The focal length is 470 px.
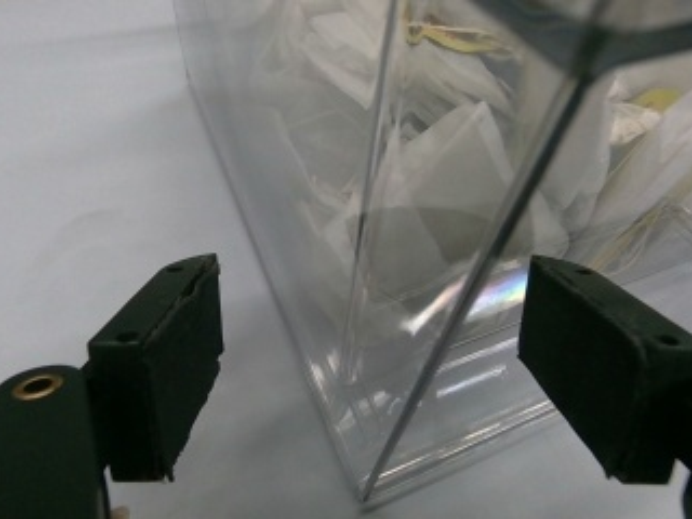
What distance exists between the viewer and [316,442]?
0.119 m

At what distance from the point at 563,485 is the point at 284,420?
0.235 feet

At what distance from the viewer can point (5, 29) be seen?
22.7 cm

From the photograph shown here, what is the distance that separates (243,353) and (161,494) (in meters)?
0.040

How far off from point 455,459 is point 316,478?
3.5 cm

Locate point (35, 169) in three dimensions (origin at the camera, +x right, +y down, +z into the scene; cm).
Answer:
(-11.6, -3.3, 16.9)

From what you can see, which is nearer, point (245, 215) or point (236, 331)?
point (236, 331)

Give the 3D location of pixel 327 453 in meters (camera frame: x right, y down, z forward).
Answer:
(-0.005, 0.049, 0.118)

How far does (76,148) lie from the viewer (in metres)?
0.178

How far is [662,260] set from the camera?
166 mm

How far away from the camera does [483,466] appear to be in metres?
0.120

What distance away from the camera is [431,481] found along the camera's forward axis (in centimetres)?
11.6

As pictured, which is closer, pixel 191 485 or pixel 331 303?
pixel 191 485

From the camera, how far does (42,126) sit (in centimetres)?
18.4

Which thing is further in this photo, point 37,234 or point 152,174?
point 152,174

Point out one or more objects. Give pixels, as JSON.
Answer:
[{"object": "box", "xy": [431, 355]}]

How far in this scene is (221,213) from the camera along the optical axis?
163 mm

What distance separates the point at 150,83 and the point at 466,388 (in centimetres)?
18.4
